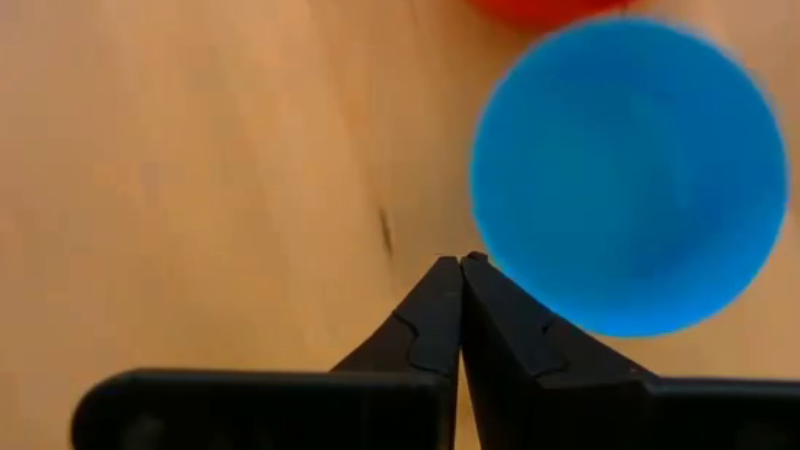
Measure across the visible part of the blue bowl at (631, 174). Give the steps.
Physical span ≈ 12.0 cm
Edge pixels: (505, 79), (756, 274)
Apparent span = √((756 - 505)² + (274 - 79)²) = 318 px
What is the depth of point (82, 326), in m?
0.224
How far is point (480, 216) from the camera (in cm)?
18.8
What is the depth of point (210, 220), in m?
0.228
